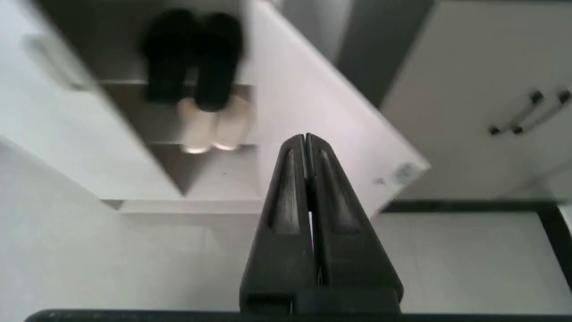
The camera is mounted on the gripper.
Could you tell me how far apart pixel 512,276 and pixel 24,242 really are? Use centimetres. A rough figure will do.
179 cm
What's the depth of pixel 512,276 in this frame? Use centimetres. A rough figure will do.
101 cm
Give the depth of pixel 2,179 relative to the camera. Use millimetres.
1224 mm
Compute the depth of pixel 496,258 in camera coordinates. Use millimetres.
1041 mm
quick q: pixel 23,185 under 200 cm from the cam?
yes
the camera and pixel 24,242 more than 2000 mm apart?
no
